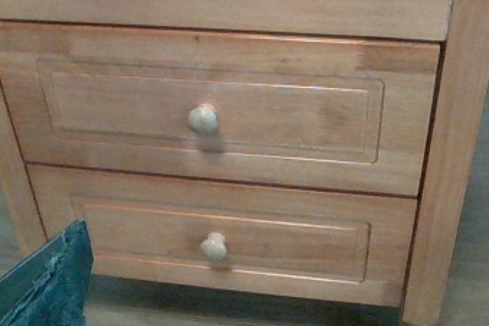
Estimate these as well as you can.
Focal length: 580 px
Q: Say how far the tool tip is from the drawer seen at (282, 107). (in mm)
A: 374
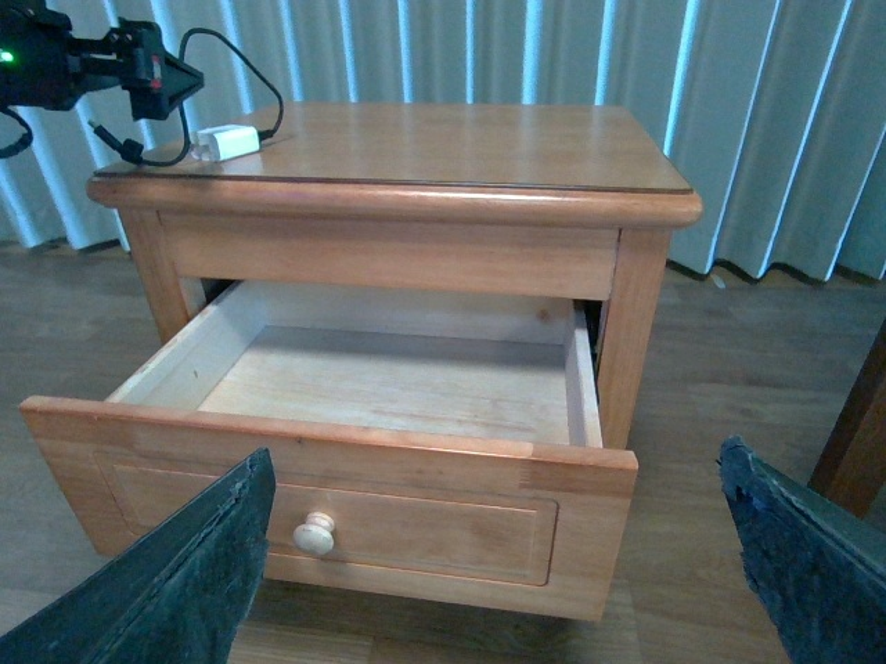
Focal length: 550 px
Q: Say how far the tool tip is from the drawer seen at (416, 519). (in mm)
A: 248
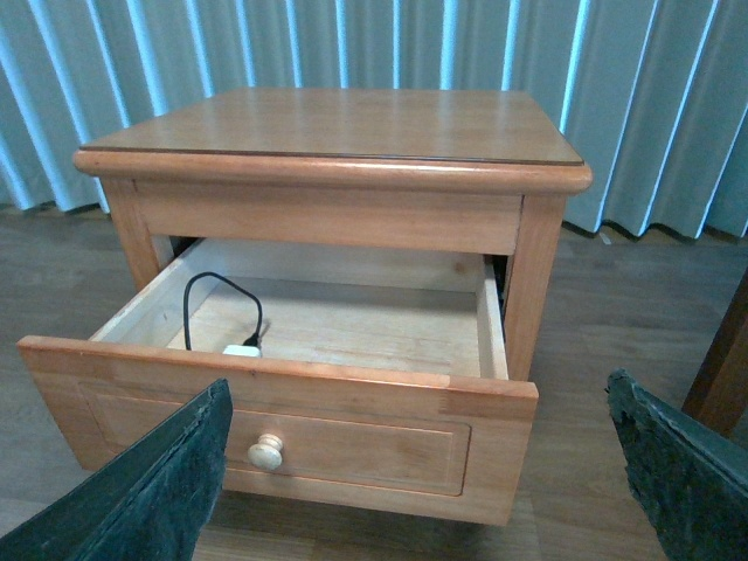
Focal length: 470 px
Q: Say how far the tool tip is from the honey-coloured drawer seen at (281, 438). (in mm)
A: 271
